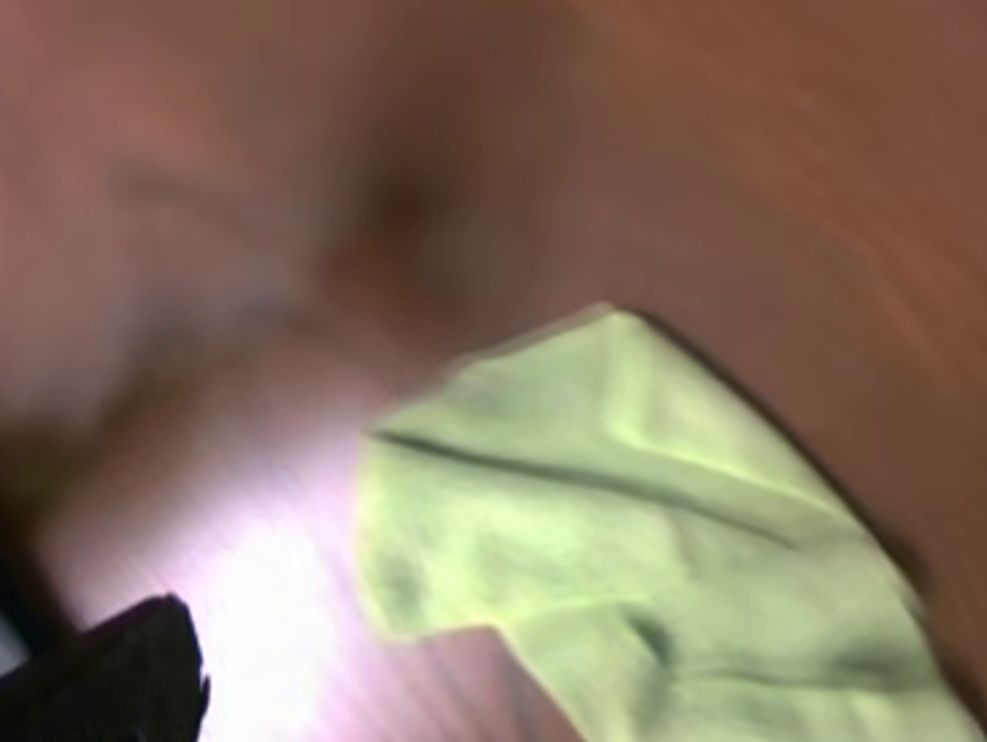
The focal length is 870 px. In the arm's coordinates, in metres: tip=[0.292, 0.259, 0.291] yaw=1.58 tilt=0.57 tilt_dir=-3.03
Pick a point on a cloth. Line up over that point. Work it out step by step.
Cloth: at (598, 519)
Where the gripper would land: (652, 518)
Error right in the image ≈ -0.023 m
Error up in the image ≈ 0.000 m
Image right, in the arm's axes = (cos(yaw), sin(yaw)) = (cos(1.58), sin(1.58)) = (-0.009, 1.000)
Image up, in the arm's axes = (-sin(yaw), cos(yaw)) = (-1.000, -0.009)
Move = error right × image right + error up × image up = -0.023 × (-0.009, 1.000) + 0.000 × (-1.000, -0.009) = (0.000, -0.023) m
Goal = tip + move = (0.292, 0.259) + (0.000, -0.023) = (0.292, 0.236) m
Distance to move = √(0.000² + (-0.023)²) = 0.023 m
Lined up before the move (within 0.02 m)? 0.023 ≥ 0.02, so no
